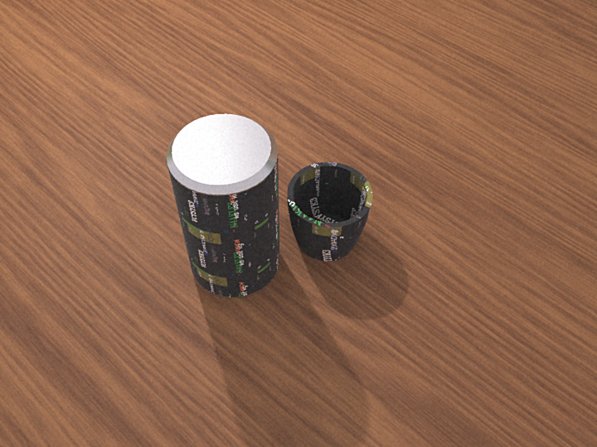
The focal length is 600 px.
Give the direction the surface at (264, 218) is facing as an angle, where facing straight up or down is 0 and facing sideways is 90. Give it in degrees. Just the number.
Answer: 90
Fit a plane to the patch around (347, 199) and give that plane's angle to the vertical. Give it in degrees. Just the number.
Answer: 8
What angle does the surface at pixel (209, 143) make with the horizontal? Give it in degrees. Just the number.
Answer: 0
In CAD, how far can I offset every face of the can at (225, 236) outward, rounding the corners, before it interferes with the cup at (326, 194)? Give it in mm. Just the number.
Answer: 10
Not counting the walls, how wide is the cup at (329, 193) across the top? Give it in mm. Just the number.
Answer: 53
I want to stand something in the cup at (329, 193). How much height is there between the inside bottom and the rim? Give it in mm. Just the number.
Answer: 49
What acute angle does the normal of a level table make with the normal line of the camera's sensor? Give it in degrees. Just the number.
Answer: 37
